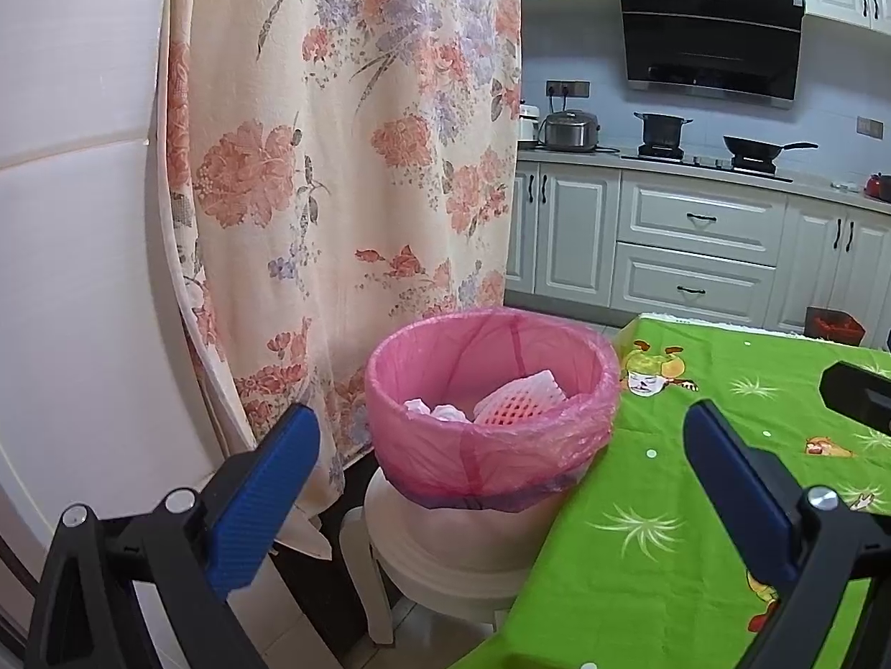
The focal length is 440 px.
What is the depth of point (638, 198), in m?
1.836
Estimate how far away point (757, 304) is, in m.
1.721
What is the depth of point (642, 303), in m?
1.965
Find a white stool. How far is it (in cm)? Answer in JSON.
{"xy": [465, 564], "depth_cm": 39.9}
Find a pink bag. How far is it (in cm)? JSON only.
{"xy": [441, 360], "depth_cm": 52.9}
